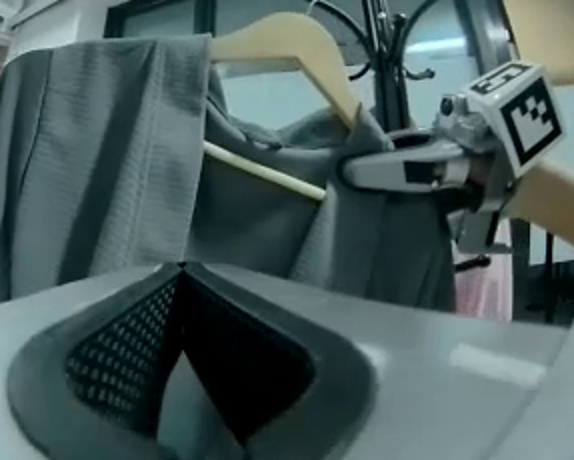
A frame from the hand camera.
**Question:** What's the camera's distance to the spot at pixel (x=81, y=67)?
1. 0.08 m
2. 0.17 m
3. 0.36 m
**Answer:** 2

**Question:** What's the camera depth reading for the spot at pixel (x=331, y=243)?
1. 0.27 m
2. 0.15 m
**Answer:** 1

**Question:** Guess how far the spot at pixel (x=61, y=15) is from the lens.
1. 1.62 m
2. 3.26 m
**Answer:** 1

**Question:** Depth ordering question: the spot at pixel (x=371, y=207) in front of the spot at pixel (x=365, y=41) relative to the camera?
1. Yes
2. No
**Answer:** 1

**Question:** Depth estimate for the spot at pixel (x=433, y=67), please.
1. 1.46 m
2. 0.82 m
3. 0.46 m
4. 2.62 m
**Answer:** 1

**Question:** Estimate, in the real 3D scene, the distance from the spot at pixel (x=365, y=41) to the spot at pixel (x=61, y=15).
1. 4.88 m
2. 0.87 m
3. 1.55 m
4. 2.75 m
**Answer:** 4

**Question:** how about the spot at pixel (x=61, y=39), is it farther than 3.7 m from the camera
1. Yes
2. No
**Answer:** 2

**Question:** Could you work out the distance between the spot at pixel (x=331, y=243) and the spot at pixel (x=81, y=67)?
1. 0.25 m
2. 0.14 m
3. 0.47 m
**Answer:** 1

